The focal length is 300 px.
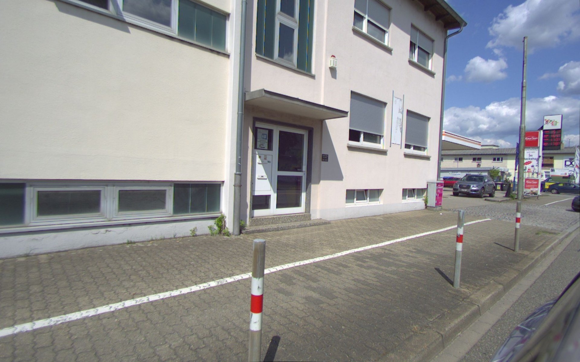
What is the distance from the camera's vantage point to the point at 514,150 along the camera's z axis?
6758 cm

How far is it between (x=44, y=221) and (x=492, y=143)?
89874 millimetres

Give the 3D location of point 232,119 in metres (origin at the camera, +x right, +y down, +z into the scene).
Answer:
(-1.05, -1.10, 5.91)

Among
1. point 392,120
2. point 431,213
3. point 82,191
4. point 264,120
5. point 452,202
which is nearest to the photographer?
point 82,191

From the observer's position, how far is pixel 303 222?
23.1 feet

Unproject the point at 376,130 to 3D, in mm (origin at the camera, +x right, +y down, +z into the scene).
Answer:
(2858, -1430, 9509)

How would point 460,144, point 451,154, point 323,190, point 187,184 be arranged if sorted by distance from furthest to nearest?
point 451,154, point 460,144, point 323,190, point 187,184

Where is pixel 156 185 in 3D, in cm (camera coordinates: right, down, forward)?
(-224, 13, 518)

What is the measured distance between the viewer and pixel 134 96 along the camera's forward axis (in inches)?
192

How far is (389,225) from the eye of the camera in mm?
7804

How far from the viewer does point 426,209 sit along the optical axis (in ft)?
37.8

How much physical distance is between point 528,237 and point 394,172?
403 centimetres

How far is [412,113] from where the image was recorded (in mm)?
10961

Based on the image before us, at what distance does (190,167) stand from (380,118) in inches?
256

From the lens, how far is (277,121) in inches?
269

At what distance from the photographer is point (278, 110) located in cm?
687

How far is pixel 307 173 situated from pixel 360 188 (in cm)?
236

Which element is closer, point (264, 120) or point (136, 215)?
point (136, 215)

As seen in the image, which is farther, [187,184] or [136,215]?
[187,184]

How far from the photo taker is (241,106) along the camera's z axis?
228 inches

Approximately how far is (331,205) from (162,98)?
194 inches

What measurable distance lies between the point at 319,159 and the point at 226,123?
282cm

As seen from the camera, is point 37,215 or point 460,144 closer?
point 37,215
